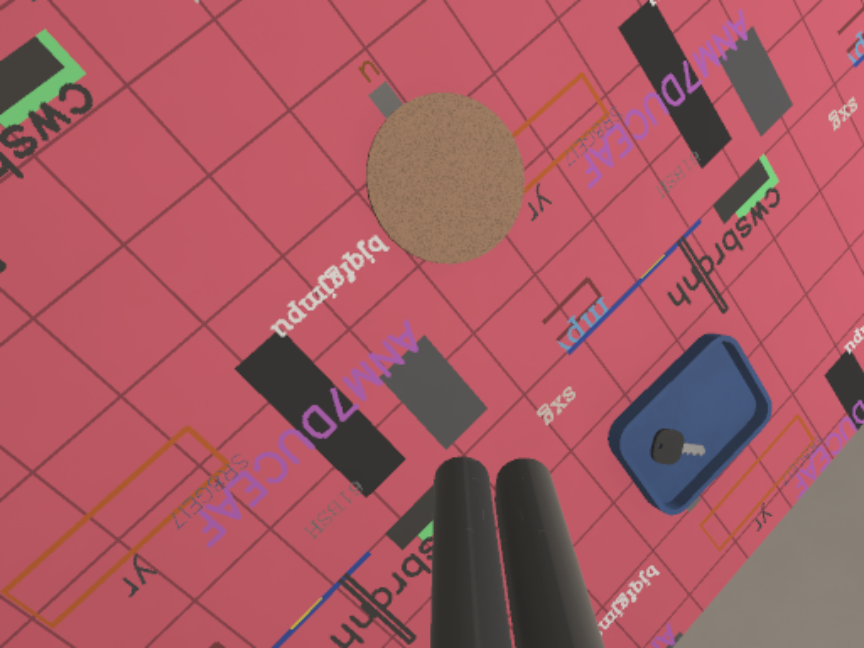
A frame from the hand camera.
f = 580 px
If the end effector wanted to touch the coaster seen at (444, 178), how should it shift along each of its own axes? Answer in a sentence.
0.7 centimetres to the left, 3.1 centimetres up and 27.4 centimetres forward to get there.

If the end effector wanted to touch the point at (338, 490), how should it shift along each of its own axes? Answer in a sentence.
7.2 centimetres to the left, 15.2 centimetres down and 21.7 centimetres forward to get there.

If the end effector wanted to touch the point at (680, 117), how should it shift along each of its own axes? Answer in a sentence.
15.9 centimetres to the right, 6.7 centimetres up and 34.6 centimetres forward to get there.

